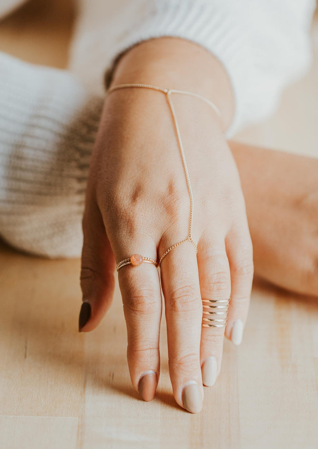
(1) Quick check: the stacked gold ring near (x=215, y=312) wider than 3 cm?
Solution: No
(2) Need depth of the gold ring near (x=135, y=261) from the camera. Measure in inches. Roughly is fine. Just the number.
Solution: 13
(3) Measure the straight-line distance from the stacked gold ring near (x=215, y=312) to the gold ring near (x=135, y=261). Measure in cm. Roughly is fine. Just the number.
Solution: 5
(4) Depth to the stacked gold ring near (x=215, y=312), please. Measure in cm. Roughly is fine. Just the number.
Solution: 33
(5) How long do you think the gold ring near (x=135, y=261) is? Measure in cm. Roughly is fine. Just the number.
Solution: 2
